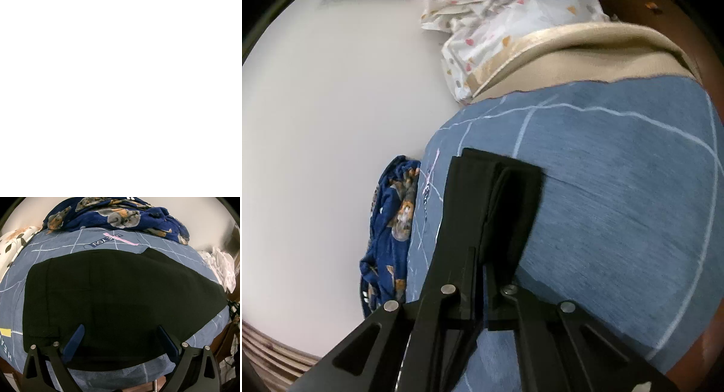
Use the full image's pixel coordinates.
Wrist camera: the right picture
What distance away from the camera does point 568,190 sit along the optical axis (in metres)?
0.084

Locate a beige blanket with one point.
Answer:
[588,51]

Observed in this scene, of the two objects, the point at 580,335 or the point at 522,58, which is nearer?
the point at 580,335

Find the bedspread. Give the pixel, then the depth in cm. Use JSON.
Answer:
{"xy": [619, 196], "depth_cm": 6.0}

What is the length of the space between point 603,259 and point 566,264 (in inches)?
0.78

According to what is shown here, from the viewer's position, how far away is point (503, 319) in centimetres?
6.4

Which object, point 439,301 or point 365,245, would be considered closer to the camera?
point 439,301

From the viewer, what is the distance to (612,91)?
7.3cm

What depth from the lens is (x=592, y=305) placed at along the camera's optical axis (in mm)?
60

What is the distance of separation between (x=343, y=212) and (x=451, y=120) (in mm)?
576

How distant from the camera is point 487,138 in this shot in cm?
17.1

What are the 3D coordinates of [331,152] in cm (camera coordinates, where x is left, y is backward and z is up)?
(57.2, -51.6, 19.9)

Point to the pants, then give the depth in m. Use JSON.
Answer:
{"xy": [513, 205], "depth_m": 0.108}

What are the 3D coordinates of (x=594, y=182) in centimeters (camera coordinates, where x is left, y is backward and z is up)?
(-5.1, -7.2, 1.0)

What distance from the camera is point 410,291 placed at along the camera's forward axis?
1.559ft

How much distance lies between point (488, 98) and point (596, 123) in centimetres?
24.7

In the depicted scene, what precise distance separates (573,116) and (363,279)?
2.790ft

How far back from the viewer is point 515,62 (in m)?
0.260

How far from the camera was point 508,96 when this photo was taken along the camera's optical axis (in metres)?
0.210

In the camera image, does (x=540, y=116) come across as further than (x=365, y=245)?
No
